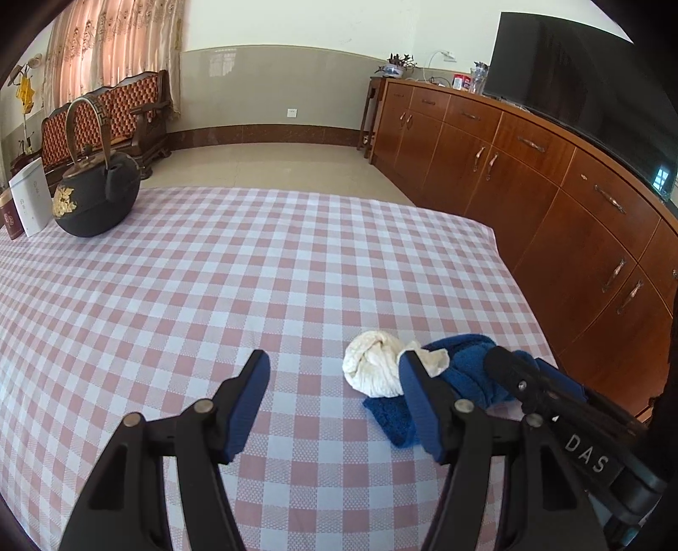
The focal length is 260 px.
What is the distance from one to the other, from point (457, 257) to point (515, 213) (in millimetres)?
809

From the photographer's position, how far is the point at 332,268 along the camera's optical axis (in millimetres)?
243

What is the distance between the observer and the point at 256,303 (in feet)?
0.66

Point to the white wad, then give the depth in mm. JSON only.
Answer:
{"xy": [373, 365], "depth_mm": 147}

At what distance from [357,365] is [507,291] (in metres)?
0.22

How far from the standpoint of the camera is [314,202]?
33.6 cm

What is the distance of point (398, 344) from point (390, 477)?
0.274ft

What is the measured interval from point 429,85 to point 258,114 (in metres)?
1.55

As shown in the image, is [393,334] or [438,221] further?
[438,221]

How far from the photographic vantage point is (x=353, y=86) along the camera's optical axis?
73.45 inches

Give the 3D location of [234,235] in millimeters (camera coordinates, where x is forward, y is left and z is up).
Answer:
(265, 106, 59)

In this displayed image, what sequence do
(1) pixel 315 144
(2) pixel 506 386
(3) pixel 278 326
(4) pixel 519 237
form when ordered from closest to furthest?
(2) pixel 506 386
(3) pixel 278 326
(4) pixel 519 237
(1) pixel 315 144

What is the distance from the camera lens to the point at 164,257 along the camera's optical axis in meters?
0.23

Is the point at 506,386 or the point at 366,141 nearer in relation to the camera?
the point at 506,386

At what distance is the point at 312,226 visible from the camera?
29.2 centimetres

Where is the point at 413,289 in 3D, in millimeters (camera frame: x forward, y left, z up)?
(237, -78, -1)

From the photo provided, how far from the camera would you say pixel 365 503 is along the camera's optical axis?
10.7 cm

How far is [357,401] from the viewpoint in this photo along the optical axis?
155 mm
